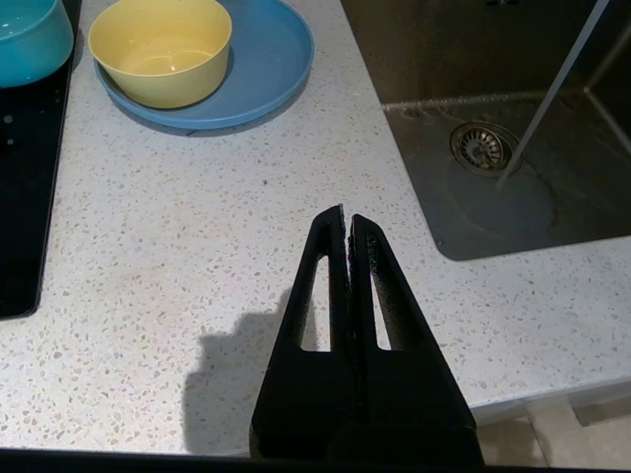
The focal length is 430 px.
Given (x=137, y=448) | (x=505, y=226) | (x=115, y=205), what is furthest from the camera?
(x=505, y=226)

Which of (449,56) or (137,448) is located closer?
(137,448)

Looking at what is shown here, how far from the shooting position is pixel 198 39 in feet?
1.298

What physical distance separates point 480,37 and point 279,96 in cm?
42.4

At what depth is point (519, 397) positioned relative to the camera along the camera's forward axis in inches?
10.49

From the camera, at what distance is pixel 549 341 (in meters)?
0.288

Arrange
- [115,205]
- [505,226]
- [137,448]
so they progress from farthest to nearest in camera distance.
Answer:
[505,226] → [115,205] → [137,448]

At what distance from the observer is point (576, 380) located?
0.274 meters

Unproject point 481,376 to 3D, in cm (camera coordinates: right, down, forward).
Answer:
(10.7, 9.0, 27.2)

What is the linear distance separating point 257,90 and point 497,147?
45.1cm

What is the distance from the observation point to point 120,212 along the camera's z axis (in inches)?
12.42

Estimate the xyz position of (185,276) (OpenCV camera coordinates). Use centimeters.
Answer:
(-9.1, 2.9, 29.3)

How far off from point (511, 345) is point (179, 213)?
25.4 centimetres

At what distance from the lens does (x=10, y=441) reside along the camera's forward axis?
0.233m

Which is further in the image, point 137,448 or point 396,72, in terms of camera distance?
point 396,72

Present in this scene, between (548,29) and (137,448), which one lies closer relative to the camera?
(137,448)

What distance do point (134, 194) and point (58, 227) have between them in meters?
0.059

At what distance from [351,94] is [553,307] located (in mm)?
247

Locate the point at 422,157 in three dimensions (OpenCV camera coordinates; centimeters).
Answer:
(16.1, -11.8, 64.5)

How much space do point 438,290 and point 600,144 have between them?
21.85 inches

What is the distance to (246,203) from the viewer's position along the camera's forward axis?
328 mm

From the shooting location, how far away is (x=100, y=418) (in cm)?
24.2

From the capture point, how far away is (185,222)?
0.315 m
